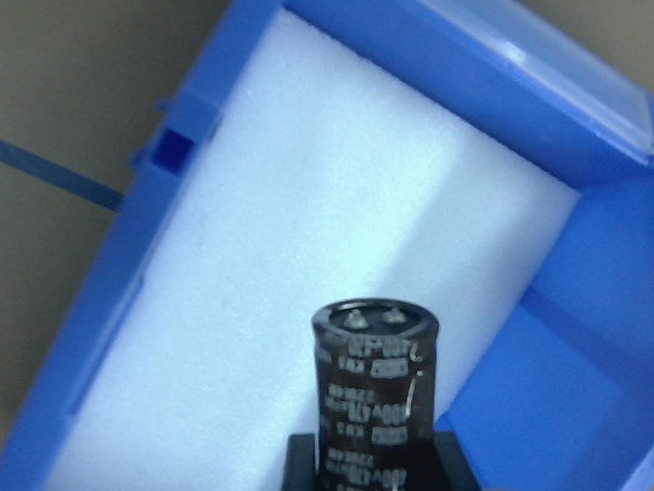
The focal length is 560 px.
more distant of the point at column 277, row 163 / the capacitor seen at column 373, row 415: the point at column 277, row 163
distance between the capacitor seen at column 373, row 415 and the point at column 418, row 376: 1.4 cm
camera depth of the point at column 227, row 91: 20.2 cm
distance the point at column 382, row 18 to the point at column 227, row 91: 8.3 cm
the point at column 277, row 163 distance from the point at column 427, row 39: 9.3 cm
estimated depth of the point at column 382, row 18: 24.1 cm
